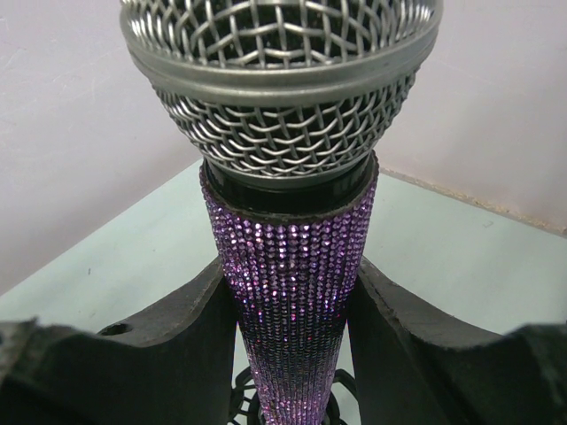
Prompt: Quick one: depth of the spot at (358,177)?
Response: approximately 79 millimeters

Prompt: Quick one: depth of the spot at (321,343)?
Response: approximately 118 millimeters

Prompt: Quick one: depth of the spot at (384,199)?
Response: approximately 594 millimeters

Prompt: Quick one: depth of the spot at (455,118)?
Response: approximately 511 millimeters

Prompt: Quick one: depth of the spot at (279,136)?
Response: approximately 61 millimeters

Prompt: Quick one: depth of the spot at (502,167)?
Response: approximately 507 millimeters

